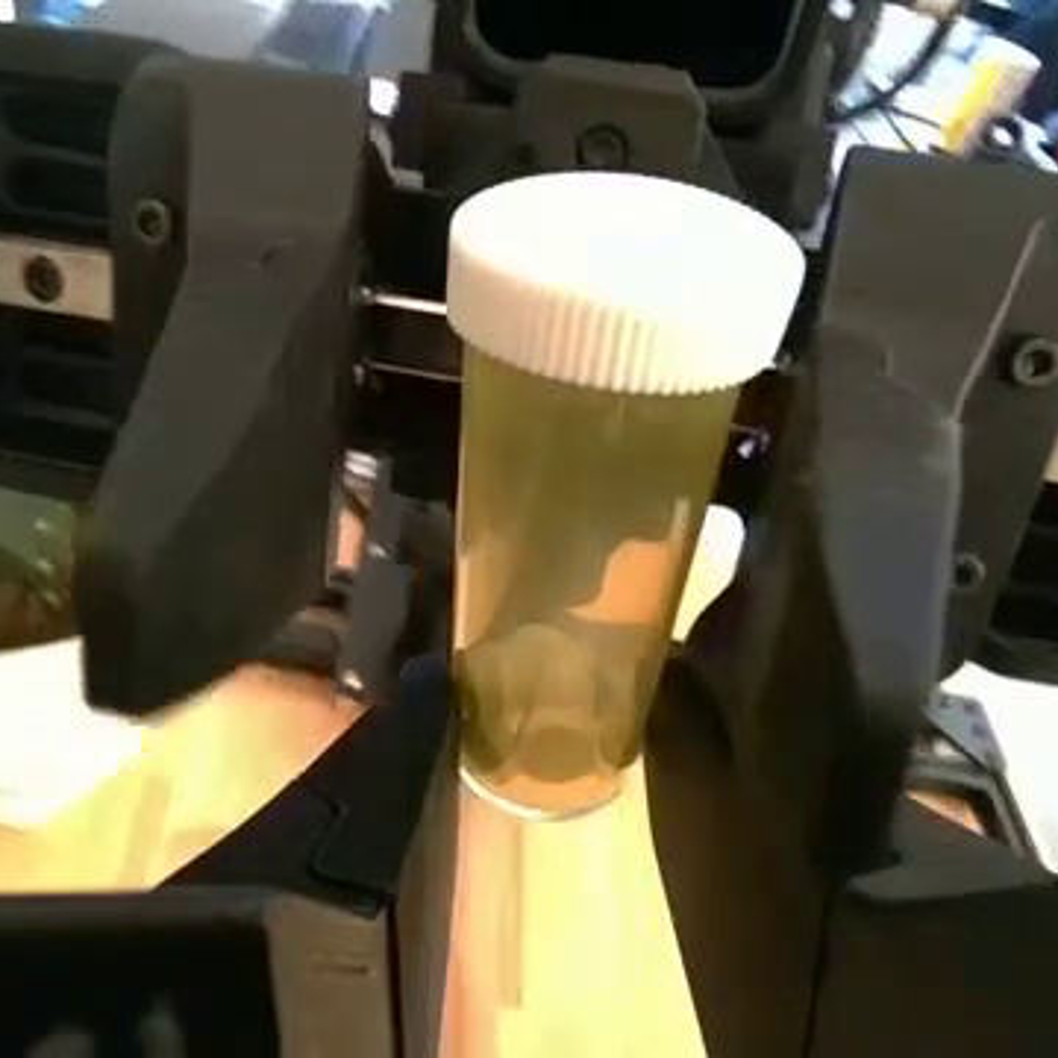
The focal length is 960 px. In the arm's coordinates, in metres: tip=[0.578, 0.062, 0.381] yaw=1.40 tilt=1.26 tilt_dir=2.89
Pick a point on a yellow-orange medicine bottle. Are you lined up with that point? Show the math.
Yellow-orange medicine bottle: at (595, 530)
Spot straight below the gripper: (555, 691)
Offset right in the picture ≈ -0.007 m (measured parallel to the ground, though from here the point appears right of the landing spot)
Offset up in the picture ≈ -0.010 m (measured parallel to the ground, though from here the point appears above the landing spot)
Picture right, in the arm's axes = (cos(yaw), sin(yaw)) = (cos(1.40), sin(1.40)) = (0.170, 0.985)
Picture up, in the arm's axes = (-sin(yaw), cos(yaw)) = (-0.985, 0.170)
Move = offset right · picture right + offset up · picture up = -0.007 · (0.170, 0.985) + (-0.010) · (-0.985, 0.170) = (0.009, -0.009) m
Target = tip + move = (0.578, 0.062) + (0.009, -0.009) = (0.587, 0.053) m
Distance to move = √(0.009² + (-0.009)²) = 0.013 m
Lined up (within 0.02 m)? 0.013 < 0.02, so yes
